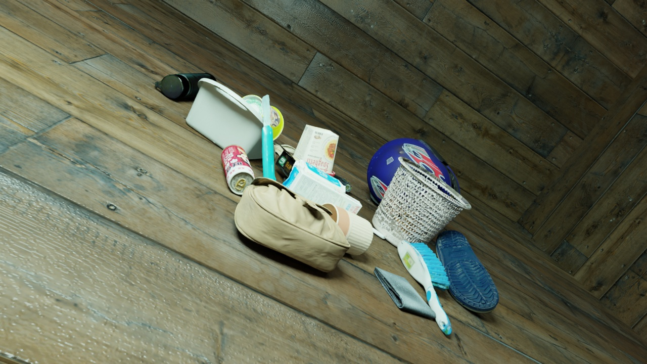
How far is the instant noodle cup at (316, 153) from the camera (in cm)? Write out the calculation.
Opposite edges: (298, 140), (335, 155)
True size parallel to the image plane ≈ 10.6 cm
Size in pixels = sqrt((335 - 298)^2 + (155 - 140)^2) = 40 px
Focal length ≈ 460 px
Distance from the camera = focal length * true size / size in pixels = 460 * 10.6 / 40 = 121.9 cm
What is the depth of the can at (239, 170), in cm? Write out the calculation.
Opposite edges: (226, 147), (242, 194)
True size parallel to the image plane ≈ 10.0 cm
Size in pixels = sqrt((242 - 226)^2 + (194 - 147)^2) = 50 px
Distance from the camera = focal length * true size / size in pixels = 460 * 10.0 / 50 = 92.0 cm
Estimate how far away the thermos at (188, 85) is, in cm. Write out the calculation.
Opposite edges: (157, 81), (215, 79)
True size parallel to the image plane ≈ 15.9 cm
Size in pixels = sqrt((215 - 157)^2 + (81 - 79)^2) = 58 px
Distance from the camera = focal length * true size / size in pixels = 460 * 15.9 / 58 = 126.1 cm
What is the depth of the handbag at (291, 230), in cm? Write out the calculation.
Opposite edges: (240, 198), (343, 255)
True size parallel to the image plane ≈ 20.2 cm
Size in pixels = sqrt((343 - 240)^2 + (255 - 198)^2) = 118 px
Distance from the camera = focal length * true size / size in pixels = 460 * 20.2 / 118 = 78.7 cm
